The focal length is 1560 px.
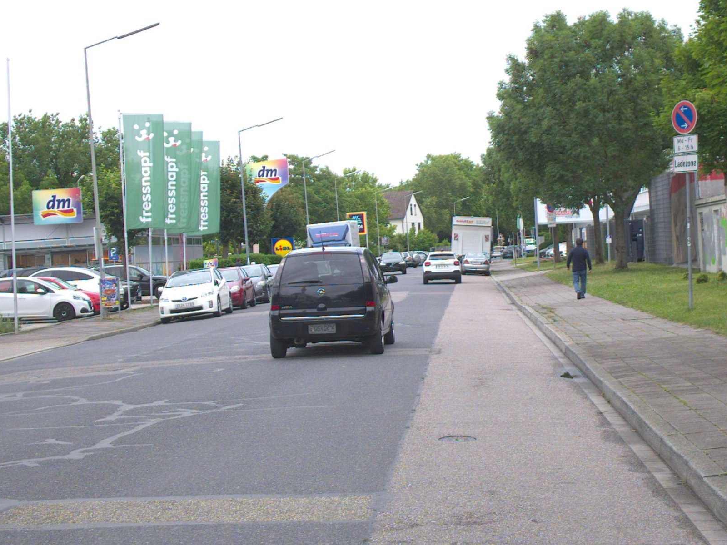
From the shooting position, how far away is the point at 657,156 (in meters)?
65.8

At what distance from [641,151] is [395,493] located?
6328 centimetres

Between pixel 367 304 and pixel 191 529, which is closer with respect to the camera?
pixel 191 529

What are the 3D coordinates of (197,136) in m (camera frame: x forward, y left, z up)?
(57.81, 6.15, 5.01)

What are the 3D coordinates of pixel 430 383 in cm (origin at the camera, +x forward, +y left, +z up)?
(1795, -77, -128)

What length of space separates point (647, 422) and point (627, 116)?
151 ft

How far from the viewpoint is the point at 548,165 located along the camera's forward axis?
202ft

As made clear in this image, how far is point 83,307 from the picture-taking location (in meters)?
48.9

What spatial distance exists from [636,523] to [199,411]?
7.26 meters

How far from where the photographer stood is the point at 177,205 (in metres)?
54.4

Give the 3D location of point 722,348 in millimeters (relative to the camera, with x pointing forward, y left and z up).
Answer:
(19770, -4569, -956)

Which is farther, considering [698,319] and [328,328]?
[698,319]

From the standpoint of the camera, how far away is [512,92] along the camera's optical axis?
62735 mm

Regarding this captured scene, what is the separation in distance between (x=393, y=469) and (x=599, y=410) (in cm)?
455

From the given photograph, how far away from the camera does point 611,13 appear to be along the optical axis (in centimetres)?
6311

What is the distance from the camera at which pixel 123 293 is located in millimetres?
47927

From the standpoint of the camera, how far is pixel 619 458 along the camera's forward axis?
1157 centimetres

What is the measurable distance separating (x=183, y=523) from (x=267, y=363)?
13258 mm

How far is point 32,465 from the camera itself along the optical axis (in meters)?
11.6

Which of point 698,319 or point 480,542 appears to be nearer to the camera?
point 480,542

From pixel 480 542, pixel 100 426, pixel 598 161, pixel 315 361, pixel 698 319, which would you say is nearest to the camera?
pixel 480 542

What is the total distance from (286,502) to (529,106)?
51.9 meters

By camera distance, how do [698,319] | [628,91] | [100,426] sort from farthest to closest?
[628,91] > [698,319] > [100,426]
